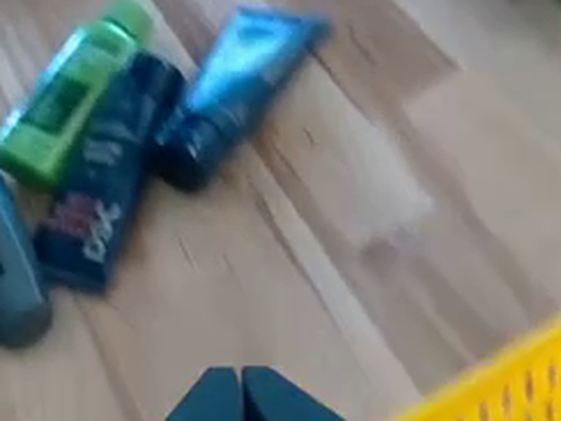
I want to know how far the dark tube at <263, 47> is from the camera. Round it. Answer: 32 cm
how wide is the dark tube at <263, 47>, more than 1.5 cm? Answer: Yes
